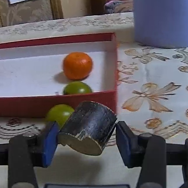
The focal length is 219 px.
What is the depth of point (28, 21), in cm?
111.4
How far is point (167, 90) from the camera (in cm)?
26.4
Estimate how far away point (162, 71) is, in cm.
31.1
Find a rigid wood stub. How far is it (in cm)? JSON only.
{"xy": [89, 131], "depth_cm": 12.8}
